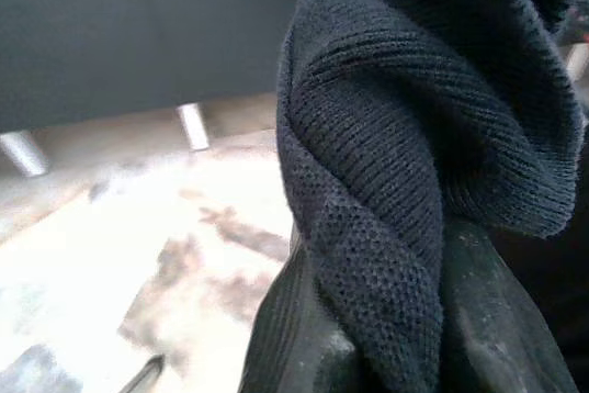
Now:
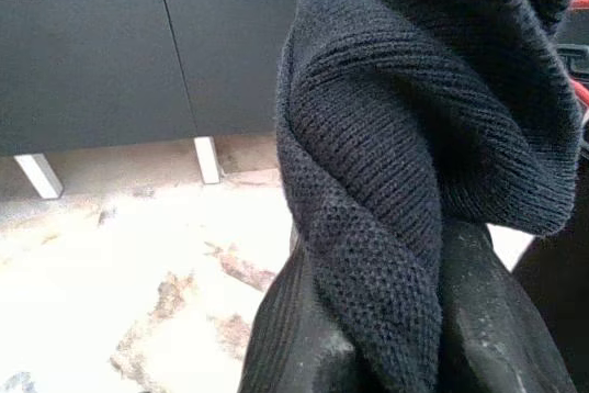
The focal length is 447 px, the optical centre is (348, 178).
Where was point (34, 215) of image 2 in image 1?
[23, 193]
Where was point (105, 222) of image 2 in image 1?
[97, 196]
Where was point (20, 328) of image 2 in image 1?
[26, 305]
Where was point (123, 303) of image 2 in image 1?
[126, 274]
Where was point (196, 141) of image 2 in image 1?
[182, 108]
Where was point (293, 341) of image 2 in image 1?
on the gripper
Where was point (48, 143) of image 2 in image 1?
[30, 119]
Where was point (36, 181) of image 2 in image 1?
[22, 158]
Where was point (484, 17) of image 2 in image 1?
on the gripper
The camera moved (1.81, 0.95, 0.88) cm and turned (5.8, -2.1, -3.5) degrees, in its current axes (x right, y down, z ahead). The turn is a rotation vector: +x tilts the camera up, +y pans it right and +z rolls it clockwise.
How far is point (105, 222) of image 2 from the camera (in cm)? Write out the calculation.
Same point in image 1: (97, 196)
Lens distortion: small
Corrected for the turn = (97, 196) rotated by (-5.8, 2.1, 3.5) degrees = (114, 226)
Parallax in x = 114 - 105 = 9 px, too small to triangulate
Depth: about 103.0 cm
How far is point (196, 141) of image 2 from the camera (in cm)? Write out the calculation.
Same point in image 1: (182, 108)
Lens distortion: small
Corrected for the turn = (182, 108) rotated by (-5.8, 2.1, 3.5) degrees = (205, 145)
Parallax in x = 205 - 196 = 9 px, too small to triangulate
Depth: about 103.3 cm
